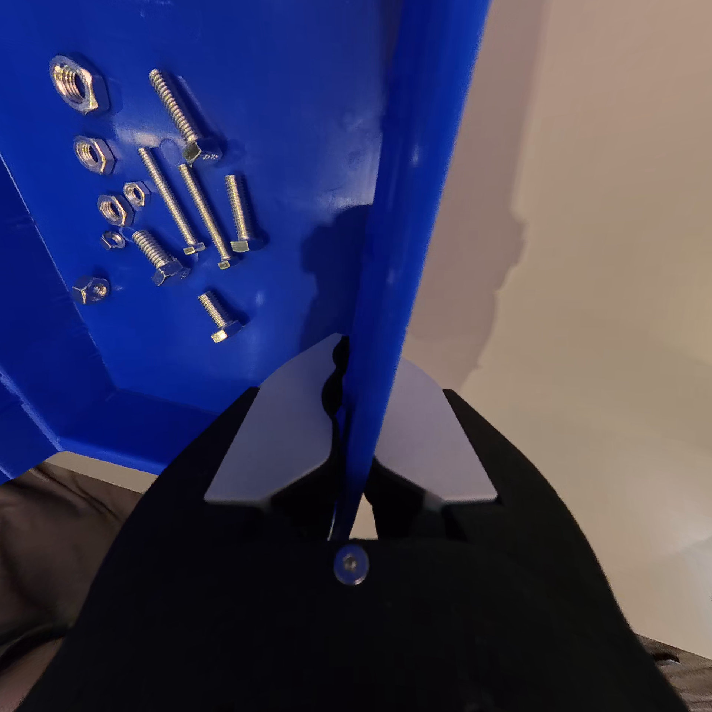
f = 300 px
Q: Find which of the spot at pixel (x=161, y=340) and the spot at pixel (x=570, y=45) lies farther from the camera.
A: the spot at pixel (x=161, y=340)
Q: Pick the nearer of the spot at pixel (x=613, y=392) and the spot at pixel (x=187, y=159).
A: the spot at pixel (x=187, y=159)
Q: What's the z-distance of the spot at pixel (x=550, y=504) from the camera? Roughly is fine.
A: 0.06 meters
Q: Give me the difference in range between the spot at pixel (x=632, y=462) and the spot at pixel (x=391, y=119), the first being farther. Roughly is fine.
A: 0.08 meters
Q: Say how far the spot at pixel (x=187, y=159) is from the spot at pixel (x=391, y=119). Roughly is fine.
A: 0.08 meters
